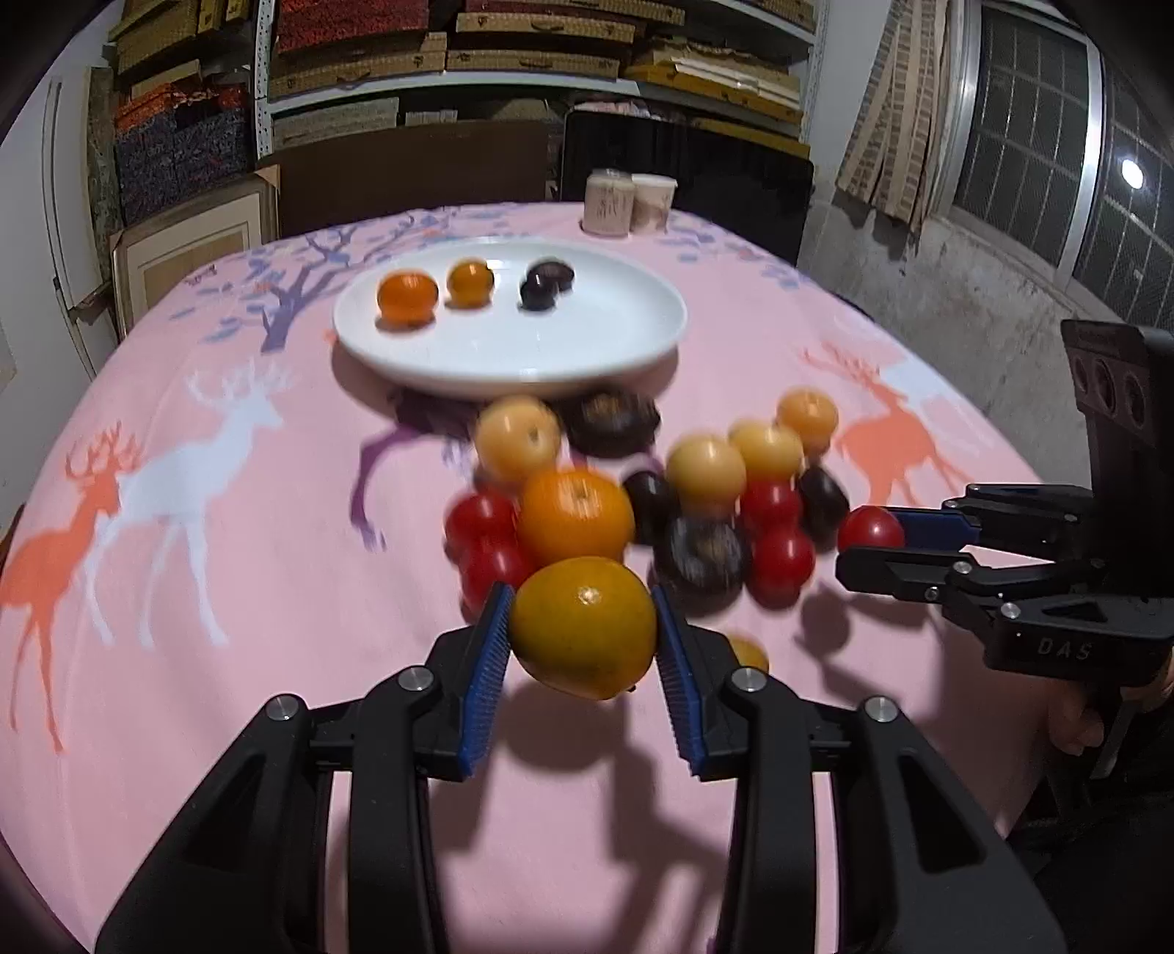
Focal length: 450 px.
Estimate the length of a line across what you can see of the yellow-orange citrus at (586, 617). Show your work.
True span ≈ 3.5 cm
Edges: (565, 692), (604, 556)
Span in pixels = √((604 − 565)² + (692 − 556)²) = 141 px
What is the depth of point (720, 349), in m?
0.34
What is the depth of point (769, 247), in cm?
148.4
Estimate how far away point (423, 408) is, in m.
0.25
